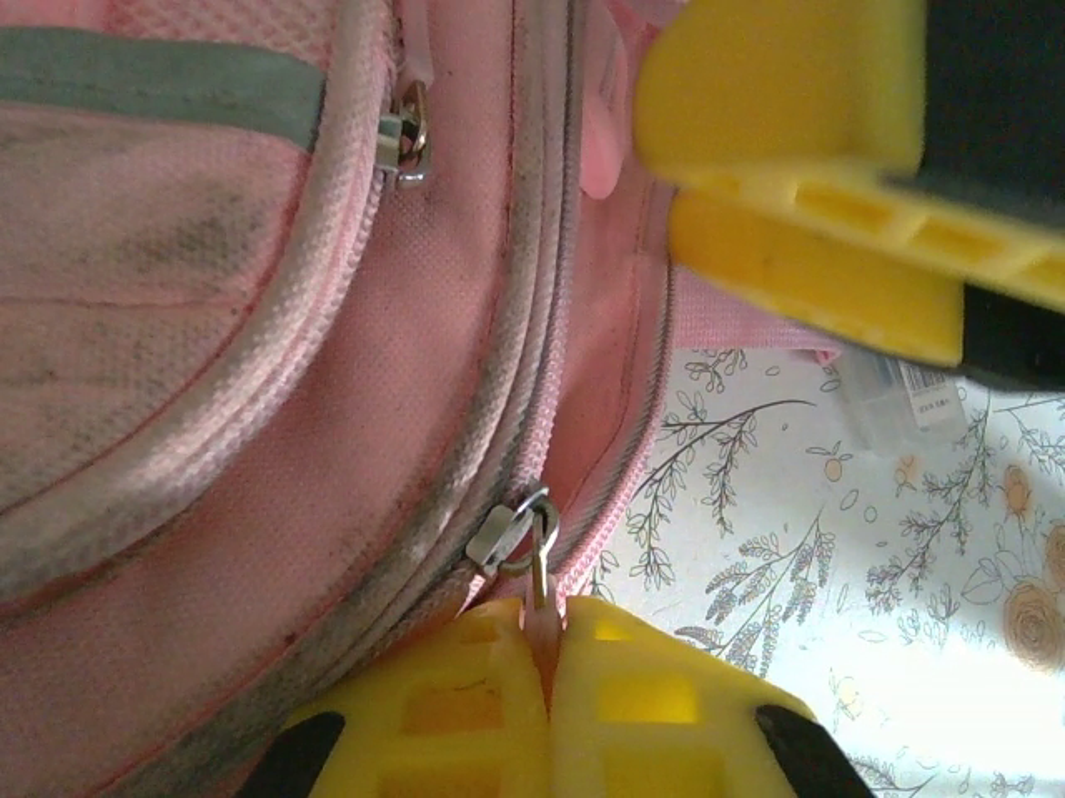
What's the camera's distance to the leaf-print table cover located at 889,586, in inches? It's about 9.0 inches away.
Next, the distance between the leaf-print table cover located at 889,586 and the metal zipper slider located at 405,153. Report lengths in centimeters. About 22.3 centimeters apart.
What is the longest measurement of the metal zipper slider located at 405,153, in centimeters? About 1.4 centimeters, I think.
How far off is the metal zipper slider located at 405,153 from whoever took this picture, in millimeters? Its depth is about 94 millimeters.
